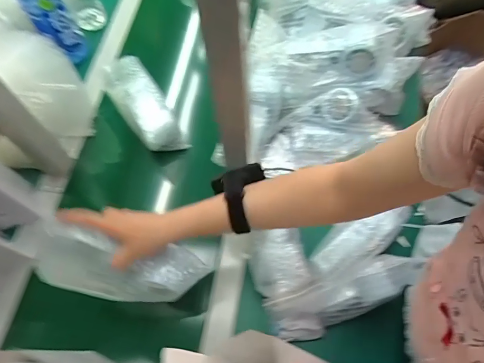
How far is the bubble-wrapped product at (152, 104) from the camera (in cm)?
66.1
